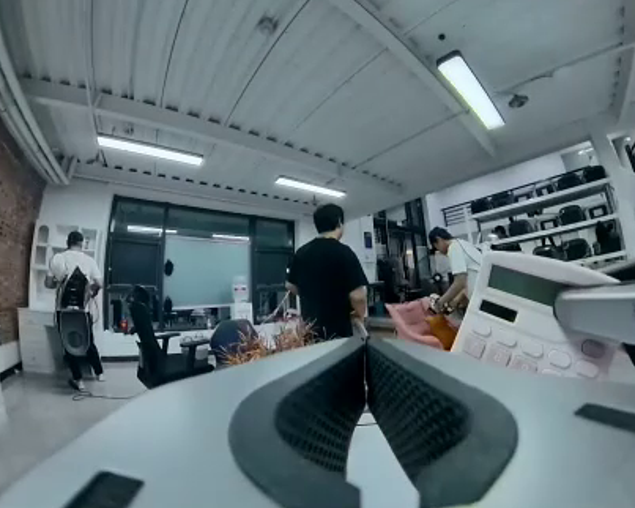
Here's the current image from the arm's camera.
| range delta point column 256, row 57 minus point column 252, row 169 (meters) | -1.94 |
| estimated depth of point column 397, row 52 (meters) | 1.25 |
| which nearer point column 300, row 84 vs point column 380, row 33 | point column 380, row 33 |
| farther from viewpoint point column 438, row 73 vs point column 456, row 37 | point column 438, row 73 |
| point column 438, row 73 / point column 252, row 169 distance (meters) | 2.84 |
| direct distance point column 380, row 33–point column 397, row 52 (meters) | 0.21 |
